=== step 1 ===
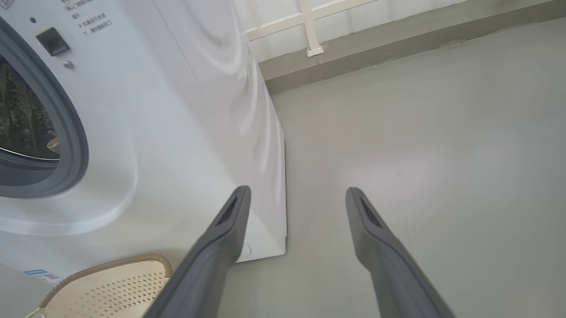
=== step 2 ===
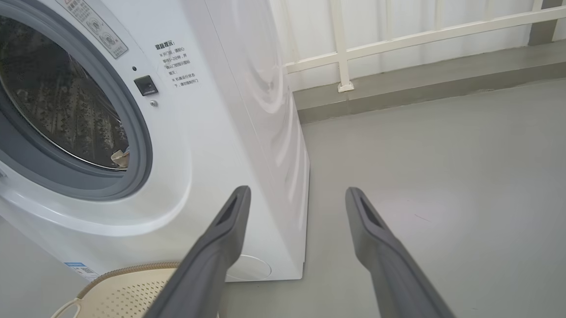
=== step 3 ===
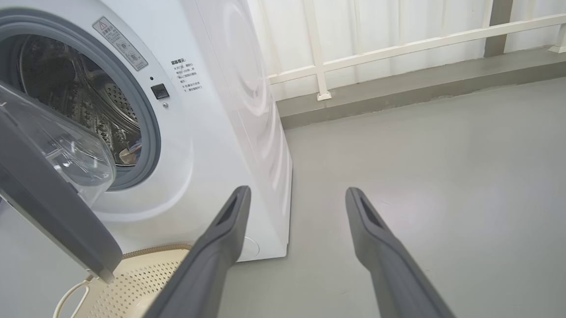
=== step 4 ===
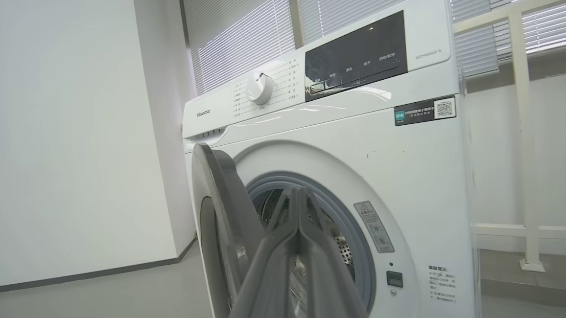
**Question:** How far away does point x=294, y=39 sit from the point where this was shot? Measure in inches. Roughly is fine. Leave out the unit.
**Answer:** 47

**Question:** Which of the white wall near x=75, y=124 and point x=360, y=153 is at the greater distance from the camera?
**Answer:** white wall near x=75, y=124

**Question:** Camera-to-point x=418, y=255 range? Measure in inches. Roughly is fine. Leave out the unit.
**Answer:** 11

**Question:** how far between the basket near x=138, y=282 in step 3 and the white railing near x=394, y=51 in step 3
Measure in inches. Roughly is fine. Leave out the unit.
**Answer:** 48

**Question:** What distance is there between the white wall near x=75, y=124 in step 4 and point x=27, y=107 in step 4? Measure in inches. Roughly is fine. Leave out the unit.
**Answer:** 11

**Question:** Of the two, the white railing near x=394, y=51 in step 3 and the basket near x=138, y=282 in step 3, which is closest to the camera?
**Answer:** basket

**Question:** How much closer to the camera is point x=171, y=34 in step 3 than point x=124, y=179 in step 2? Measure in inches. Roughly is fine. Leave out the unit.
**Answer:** 3

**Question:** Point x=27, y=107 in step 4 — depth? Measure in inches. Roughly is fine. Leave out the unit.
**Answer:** 55

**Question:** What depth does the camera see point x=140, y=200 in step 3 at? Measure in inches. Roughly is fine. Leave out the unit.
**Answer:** 19

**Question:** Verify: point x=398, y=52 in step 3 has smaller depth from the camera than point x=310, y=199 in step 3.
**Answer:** No

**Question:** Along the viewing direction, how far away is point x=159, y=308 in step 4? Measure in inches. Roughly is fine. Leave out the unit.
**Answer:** 43

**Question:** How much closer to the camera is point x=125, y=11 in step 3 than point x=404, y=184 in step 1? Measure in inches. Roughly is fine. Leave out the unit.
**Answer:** 8

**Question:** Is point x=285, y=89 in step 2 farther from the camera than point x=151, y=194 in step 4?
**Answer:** No

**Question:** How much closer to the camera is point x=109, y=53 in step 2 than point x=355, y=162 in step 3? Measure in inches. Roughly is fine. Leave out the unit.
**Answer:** 21

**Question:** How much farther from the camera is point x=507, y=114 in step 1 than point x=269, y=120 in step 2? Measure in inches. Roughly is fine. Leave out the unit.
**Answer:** 5

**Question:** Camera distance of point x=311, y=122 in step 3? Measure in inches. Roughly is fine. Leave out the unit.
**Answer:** 43

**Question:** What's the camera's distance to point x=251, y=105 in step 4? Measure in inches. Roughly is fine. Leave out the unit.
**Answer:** 17

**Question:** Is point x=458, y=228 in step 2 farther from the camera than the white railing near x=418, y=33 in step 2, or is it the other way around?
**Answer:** white railing near x=418, y=33 in step 2

